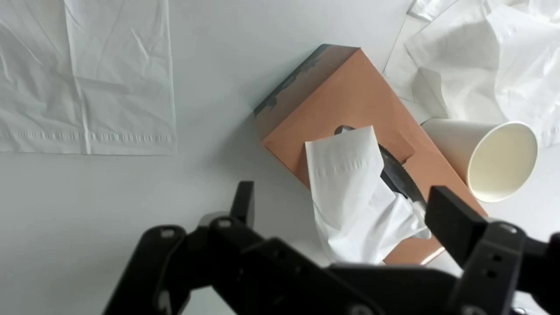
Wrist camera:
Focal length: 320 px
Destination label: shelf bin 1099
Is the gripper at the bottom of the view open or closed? It is open.
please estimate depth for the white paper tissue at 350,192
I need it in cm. 25.8
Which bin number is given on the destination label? Bin 1099
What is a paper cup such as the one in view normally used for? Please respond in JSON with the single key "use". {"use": "holding drinks"}
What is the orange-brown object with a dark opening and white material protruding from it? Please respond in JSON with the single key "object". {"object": "tissue box"}
